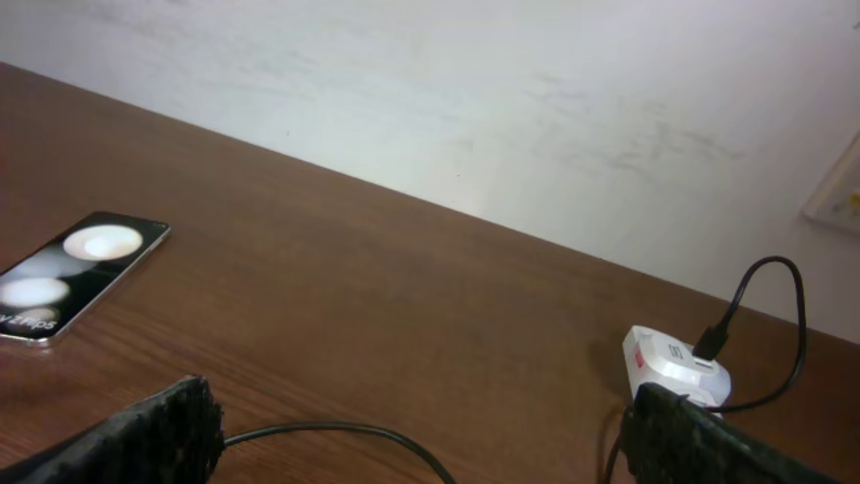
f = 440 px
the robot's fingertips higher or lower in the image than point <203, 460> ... higher
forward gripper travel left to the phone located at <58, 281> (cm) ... 21.1
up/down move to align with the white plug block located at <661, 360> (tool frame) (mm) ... down 154
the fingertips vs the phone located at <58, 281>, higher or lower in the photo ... lower
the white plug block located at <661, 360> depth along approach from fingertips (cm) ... 19.7
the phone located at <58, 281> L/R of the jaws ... left
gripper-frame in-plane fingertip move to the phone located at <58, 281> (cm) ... left 28.0 / down 9.3
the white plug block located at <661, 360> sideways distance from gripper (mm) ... right 182
